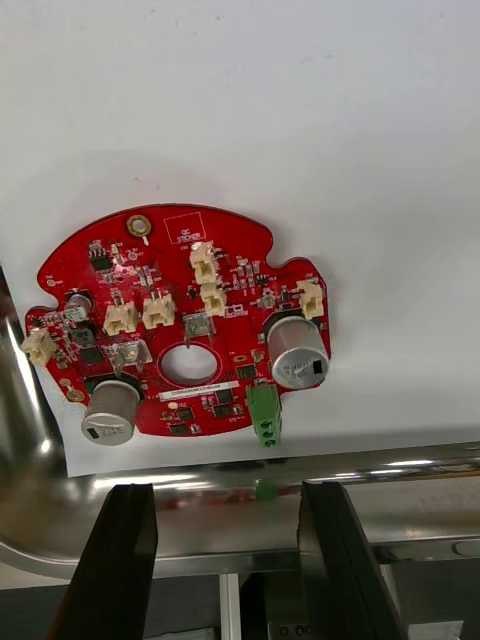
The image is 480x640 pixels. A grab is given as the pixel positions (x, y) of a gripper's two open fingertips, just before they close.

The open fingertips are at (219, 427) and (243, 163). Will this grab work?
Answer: Yes

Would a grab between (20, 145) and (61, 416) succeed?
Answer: No

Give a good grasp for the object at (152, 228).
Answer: [[167, 427], [173, 164]]

